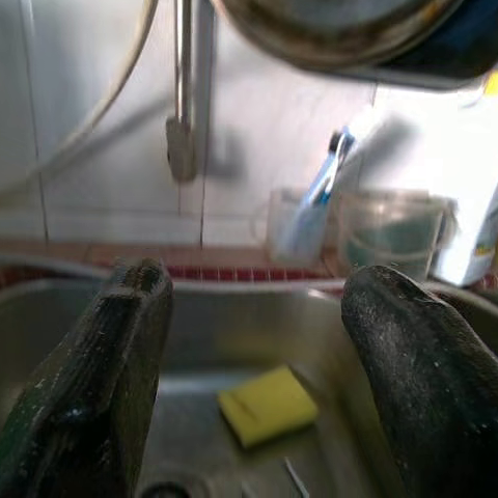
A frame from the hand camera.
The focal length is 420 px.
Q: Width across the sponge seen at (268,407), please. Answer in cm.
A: 6.5 cm
